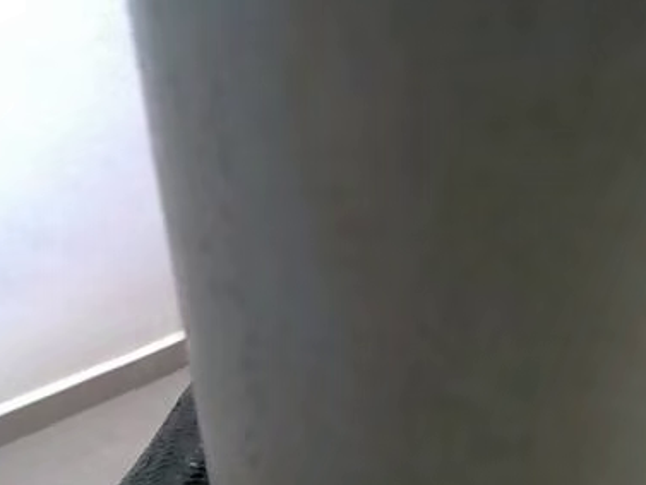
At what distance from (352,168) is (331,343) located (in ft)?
0.046

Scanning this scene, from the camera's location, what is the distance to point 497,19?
0.152 ft

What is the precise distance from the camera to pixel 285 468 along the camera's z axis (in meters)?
0.059

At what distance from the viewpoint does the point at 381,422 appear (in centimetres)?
5.6

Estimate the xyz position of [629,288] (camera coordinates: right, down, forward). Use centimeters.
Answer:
(2.2, 0.3, 4.9)

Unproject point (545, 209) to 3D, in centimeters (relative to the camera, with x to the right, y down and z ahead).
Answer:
(1.6, -0.2, 4.8)

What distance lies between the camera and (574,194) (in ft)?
0.157

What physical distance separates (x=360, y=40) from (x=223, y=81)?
0.011 m

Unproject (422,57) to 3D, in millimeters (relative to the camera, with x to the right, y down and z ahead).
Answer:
(7, -12, 47)

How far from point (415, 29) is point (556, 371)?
2.7 centimetres

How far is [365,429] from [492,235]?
1.9 cm

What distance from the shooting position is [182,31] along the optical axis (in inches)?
2.10

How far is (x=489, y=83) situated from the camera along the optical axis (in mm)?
47

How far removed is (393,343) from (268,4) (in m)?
0.026

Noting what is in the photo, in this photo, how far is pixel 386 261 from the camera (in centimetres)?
5.1

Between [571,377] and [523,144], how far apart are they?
0.060 feet

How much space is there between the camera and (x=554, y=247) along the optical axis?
4.9 centimetres

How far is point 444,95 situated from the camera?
47 mm
